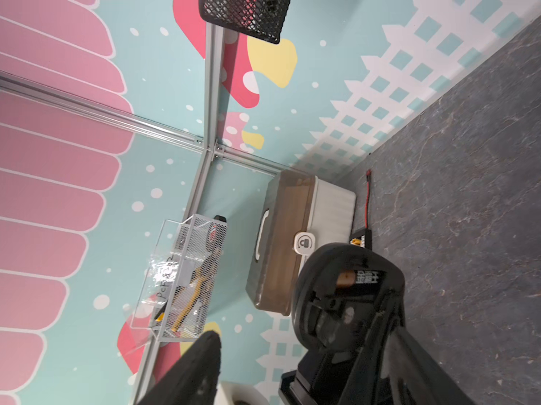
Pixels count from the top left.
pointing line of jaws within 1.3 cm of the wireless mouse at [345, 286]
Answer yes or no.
no

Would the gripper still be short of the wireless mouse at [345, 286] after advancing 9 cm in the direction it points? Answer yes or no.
no

